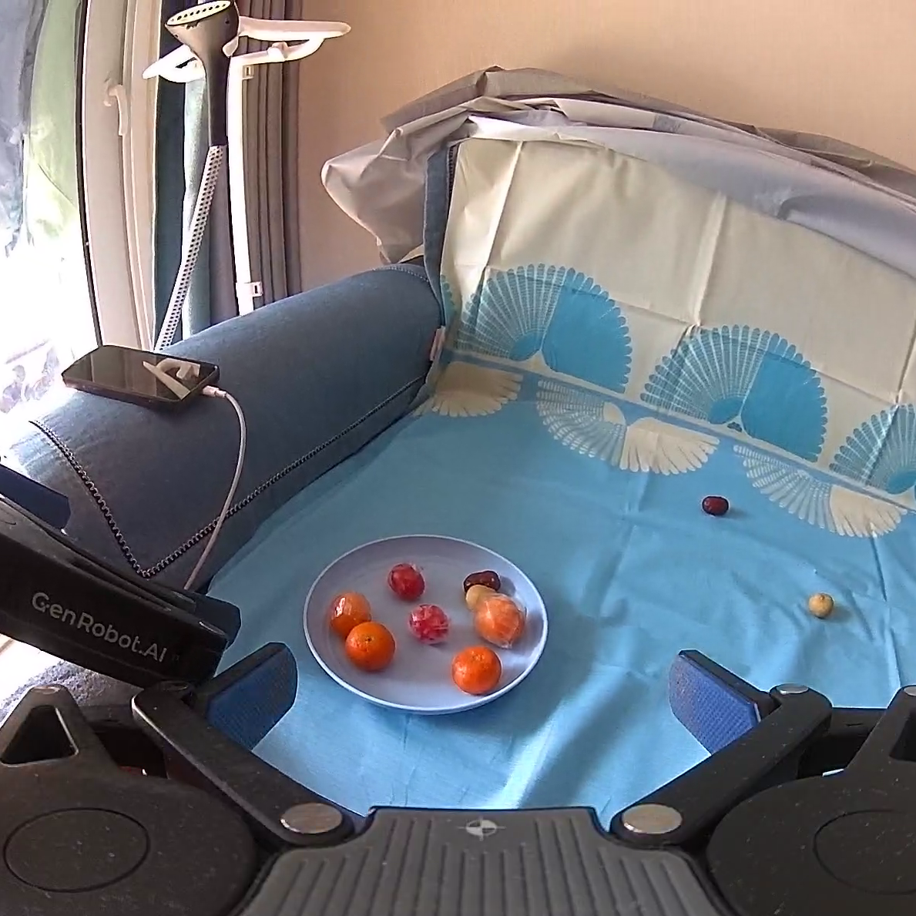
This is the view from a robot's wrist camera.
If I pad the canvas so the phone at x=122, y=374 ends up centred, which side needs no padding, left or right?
right
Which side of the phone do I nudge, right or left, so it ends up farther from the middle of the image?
right
